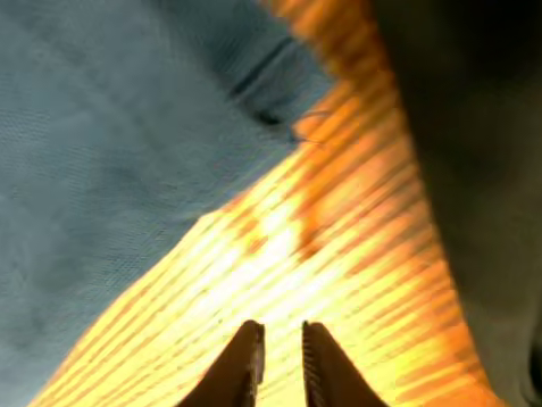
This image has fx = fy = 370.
Q1. What's the range from the camera to pixel (172, 135)?
A1. Around 0.079 m.

Q2. Distance of pixel (80, 173) from the lens?
A2. About 0.085 m from the camera.

Q3. Hey, which is nearer the camera, pixel (375, 148) or pixel (274, 309)?
A3. The closer one is pixel (375, 148).

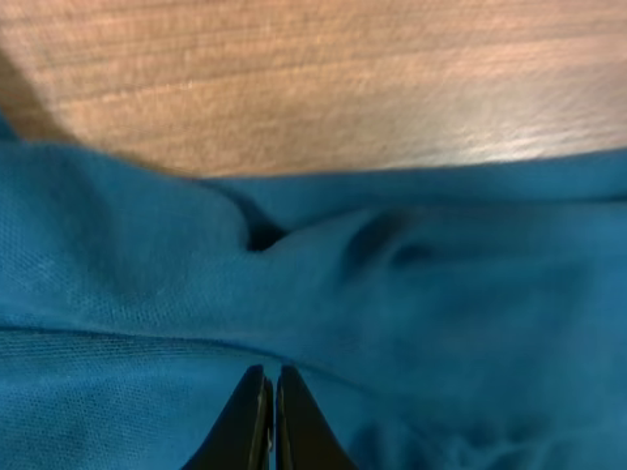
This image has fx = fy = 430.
Q4. What's the range from the camera to pixel (409, 82)?
A4. Around 0.169 m.

Q5. Distance of pixel (89, 306) from the lens?
A5. About 0.121 m from the camera.

Q6. Hey, which is nearer the camera, pixel (174, 208) or pixel (503, 209)?
A6. The closer one is pixel (174, 208).

